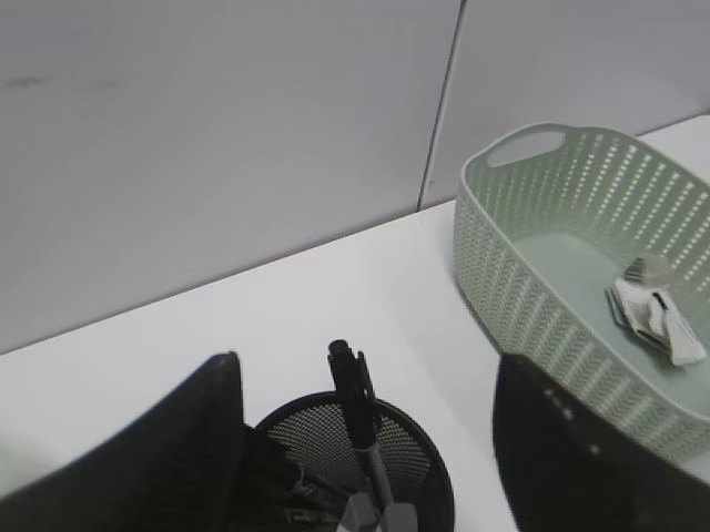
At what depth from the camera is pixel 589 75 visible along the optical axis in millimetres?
428

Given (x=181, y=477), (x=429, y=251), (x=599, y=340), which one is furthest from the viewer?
(x=429, y=251)

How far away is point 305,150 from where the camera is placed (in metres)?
0.330

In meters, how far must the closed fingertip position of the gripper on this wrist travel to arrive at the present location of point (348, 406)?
0.092

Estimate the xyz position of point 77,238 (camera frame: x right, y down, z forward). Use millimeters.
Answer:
(-148, -4, 294)

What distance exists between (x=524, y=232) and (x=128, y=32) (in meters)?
0.298

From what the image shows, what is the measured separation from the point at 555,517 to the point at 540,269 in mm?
325

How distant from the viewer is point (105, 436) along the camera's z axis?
0.958 feet

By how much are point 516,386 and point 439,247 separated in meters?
0.302

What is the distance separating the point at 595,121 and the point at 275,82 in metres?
0.318

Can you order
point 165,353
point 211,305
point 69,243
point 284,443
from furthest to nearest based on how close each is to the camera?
point 211,305
point 165,353
point 69,243
point 284,443

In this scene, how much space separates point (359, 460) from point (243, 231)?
186 millimetres

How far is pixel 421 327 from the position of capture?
35.4cm

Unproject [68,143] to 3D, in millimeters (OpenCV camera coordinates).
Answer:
(-133, -47, 256)

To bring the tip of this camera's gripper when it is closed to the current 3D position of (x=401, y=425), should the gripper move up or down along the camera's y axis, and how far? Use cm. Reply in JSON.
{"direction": "down", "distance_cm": 3.2}

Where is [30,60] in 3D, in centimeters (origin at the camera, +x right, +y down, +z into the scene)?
(-13.2, -7.5, 22.4)

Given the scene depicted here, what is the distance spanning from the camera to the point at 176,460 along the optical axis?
0.083 meters

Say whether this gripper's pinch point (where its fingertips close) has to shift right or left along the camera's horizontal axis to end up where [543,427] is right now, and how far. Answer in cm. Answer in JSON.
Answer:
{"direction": "right", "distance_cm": 2.9}

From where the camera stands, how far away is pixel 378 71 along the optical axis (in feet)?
1.038

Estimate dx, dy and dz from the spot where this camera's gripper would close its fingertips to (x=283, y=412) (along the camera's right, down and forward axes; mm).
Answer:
(-29, 27, 83)

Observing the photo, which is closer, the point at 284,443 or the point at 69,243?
the point at 284,443

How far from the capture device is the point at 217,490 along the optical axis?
0.103 meters

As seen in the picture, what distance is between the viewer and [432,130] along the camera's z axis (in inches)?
14.87

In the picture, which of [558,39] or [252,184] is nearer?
[252,184]

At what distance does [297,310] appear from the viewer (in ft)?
1.162

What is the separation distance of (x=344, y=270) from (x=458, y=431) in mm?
131

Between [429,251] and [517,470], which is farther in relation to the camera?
[429,251]
